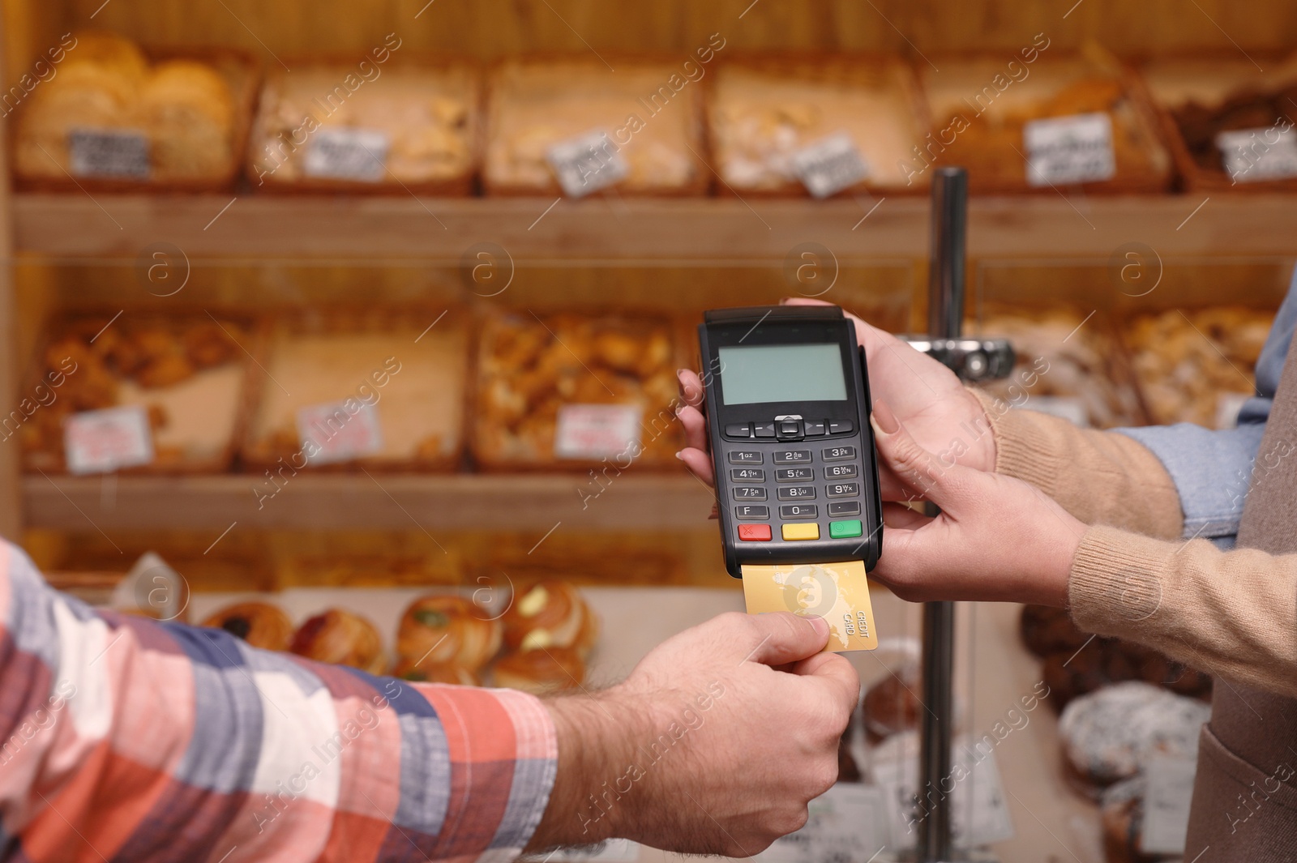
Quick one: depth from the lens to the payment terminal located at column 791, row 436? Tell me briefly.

About 80.9 centimeters from the camera.

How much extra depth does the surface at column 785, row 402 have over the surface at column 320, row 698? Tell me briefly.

13.0 centimeters behind.

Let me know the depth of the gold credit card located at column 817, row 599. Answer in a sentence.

I'd say 78.8 centimeters.

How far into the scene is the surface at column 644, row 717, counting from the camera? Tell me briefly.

About 76.5 centimeters.

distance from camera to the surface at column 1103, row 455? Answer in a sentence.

The surface at column 1103, row 455 sits about 86.6 centimeters away.

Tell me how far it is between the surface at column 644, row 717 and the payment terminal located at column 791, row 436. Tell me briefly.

About 17.4 centimeters apart.

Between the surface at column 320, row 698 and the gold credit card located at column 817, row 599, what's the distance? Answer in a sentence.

That's roughly 26.8 centimeters.

